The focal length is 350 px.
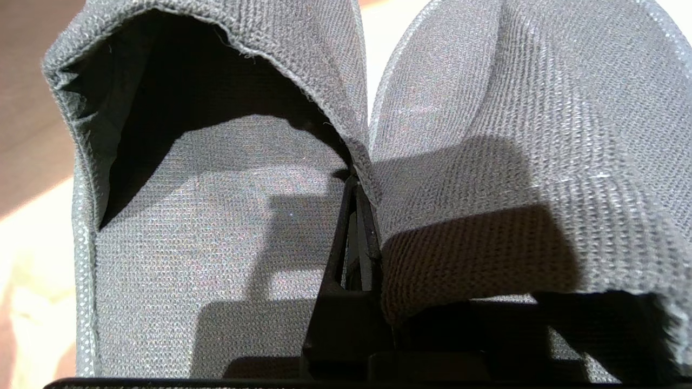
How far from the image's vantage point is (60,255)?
1.387ft

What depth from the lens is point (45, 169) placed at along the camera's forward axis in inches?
16.99

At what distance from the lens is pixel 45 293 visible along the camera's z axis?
42.1cm

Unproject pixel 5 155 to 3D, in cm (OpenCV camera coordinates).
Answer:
(-43.3, -5.1, 43.5)

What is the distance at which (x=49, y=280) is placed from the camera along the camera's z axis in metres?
0.42

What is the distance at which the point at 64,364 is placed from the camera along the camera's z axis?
1.356 feet

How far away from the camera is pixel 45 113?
43.6 centimetres

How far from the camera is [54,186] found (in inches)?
16.91

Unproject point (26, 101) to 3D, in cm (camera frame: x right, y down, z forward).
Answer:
(-41.0, -12.0, 43.9)

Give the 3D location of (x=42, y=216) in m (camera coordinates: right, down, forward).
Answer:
(-0.380, 0.027, 0.428)

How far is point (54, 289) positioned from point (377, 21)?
0.51 m

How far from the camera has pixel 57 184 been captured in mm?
429

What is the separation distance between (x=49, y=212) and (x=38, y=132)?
0.338 ft

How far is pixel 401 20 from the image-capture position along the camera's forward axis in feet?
1.37

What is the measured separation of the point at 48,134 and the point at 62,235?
12.8 centimetres
